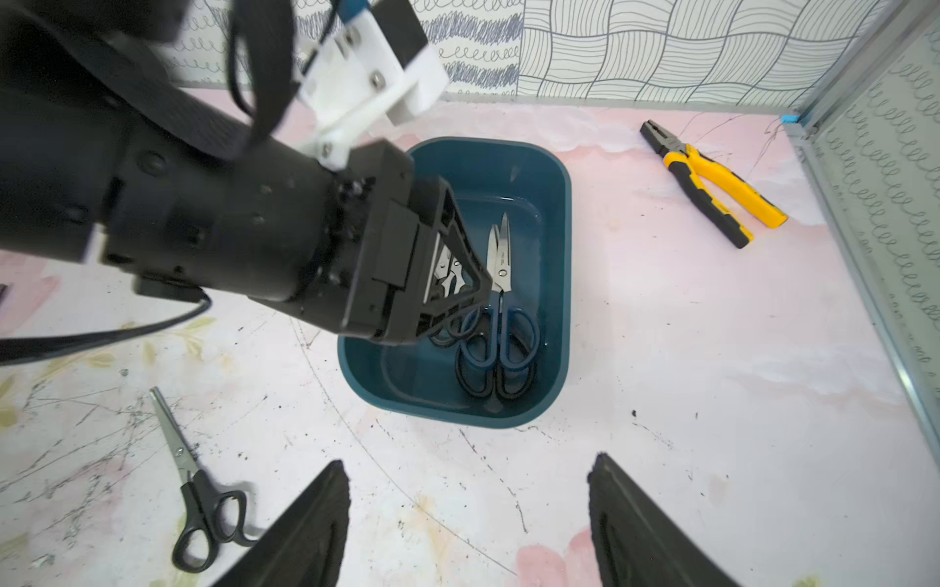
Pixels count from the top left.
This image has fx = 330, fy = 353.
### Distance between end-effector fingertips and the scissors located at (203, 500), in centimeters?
26.8 cm

